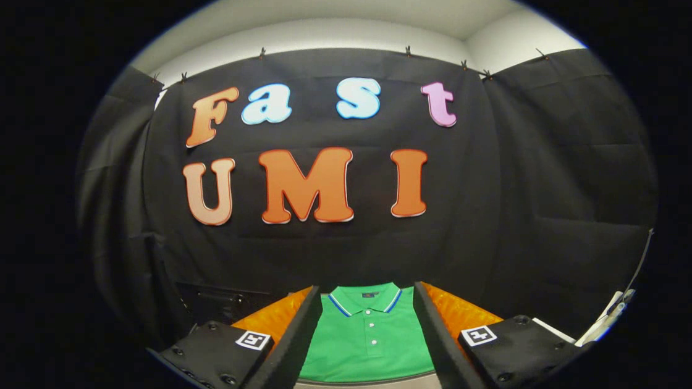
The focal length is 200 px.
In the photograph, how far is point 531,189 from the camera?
0.66 metres

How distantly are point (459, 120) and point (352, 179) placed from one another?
0.64 meters

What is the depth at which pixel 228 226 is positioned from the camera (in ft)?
2.42

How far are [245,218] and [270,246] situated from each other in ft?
0.55

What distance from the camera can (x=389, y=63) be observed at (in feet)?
2.50

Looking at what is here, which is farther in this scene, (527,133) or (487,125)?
(487,125)

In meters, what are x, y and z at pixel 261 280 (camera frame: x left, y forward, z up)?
(0.395, 0.759, -0.431)

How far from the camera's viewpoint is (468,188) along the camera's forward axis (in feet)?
2.65

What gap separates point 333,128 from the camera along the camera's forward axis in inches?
29.69

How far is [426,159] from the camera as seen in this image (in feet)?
2.58

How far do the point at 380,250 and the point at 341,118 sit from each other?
0.64m

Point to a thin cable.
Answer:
(615,310)

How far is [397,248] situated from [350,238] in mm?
208

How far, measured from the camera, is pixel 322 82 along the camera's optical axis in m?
0.74

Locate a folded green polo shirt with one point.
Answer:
[366,341]

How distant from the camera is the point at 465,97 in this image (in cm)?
79.8

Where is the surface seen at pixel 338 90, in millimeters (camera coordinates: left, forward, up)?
(44, 752, 518)
